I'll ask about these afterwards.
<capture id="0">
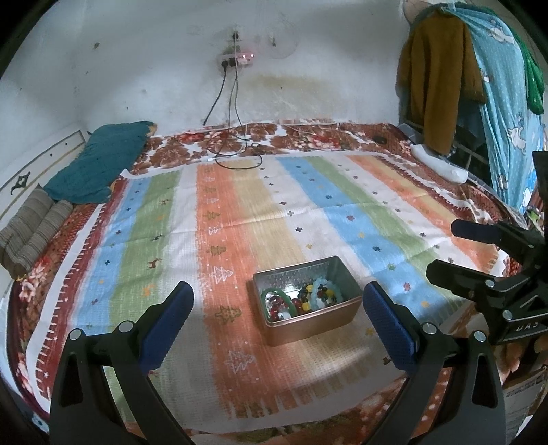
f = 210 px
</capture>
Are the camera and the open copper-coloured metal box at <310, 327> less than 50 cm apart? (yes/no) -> yes
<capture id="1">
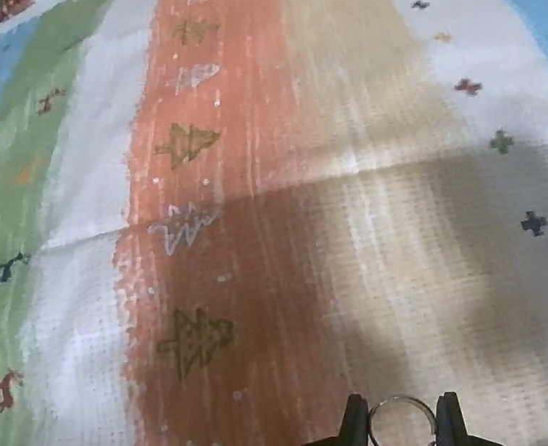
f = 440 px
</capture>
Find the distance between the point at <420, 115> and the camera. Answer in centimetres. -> 26.3 cm
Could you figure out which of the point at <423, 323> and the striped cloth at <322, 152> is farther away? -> the striped cloth at <322, 152>
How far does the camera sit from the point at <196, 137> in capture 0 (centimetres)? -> 94.8 cm
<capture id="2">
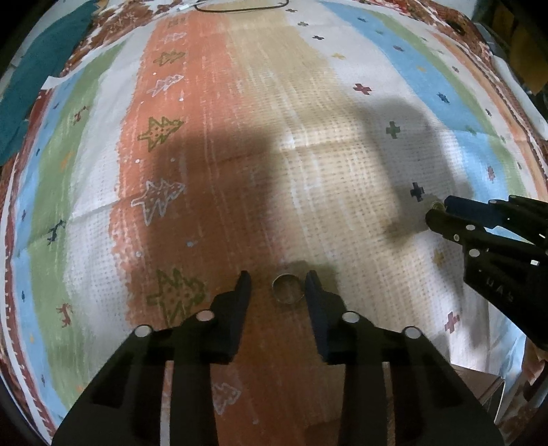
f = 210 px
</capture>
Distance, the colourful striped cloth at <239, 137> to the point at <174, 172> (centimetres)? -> 5.3 cm
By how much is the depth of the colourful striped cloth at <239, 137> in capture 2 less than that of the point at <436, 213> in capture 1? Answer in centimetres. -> 8.3 cm
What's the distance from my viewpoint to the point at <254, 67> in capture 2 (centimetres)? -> 16.2 cm
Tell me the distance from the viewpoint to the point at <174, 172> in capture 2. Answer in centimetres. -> 13.2 cm
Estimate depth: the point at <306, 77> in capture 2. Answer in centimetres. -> 16.1 cm
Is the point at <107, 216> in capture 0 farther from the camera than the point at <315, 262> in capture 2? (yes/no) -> yes
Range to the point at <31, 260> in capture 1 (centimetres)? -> 26.1 cm
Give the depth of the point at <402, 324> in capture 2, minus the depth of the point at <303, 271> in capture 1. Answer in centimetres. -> -10.4 cm
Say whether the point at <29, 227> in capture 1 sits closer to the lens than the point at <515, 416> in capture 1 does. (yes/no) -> no
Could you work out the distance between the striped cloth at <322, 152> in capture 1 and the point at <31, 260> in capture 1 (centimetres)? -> 20.0 cm
